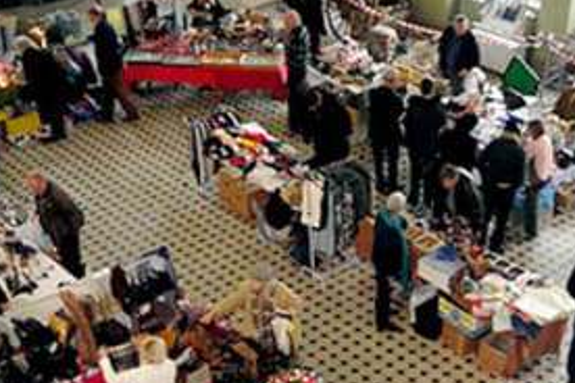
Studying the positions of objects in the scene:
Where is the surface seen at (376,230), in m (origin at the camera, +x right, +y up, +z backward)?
(0.88, -0.38, -9.80)

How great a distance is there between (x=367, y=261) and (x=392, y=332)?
4.28 feet

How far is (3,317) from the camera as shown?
8866 millimetres

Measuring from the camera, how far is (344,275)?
1119 cm

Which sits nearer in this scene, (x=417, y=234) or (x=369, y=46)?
(x=417, y=234)

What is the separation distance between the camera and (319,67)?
563 inches

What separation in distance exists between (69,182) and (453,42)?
5.53 m

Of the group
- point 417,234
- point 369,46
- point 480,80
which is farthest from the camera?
point 369,46

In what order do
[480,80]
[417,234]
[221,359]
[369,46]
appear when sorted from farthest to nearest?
[369,46] > [480,80] > [417,234] > [221,359]

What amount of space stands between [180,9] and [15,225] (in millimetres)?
6904

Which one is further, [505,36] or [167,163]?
[505,36]

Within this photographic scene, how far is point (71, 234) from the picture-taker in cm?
1022

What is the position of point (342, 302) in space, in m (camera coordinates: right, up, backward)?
(0.60, -1.21, -10.75)

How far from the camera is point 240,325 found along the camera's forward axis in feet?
33.7

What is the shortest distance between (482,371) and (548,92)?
6918 millimetres

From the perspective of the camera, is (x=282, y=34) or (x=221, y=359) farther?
(x=282, y=34)

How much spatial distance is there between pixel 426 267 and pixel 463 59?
15.7 feet

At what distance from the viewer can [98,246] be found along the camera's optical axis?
38.6 ft

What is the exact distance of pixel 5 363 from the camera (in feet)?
27.9

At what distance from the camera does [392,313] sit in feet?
34.7

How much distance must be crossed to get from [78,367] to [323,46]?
8.46 meters

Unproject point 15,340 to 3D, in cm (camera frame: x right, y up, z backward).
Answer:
(-242, -133, -888)

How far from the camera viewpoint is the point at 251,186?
39.2 feet
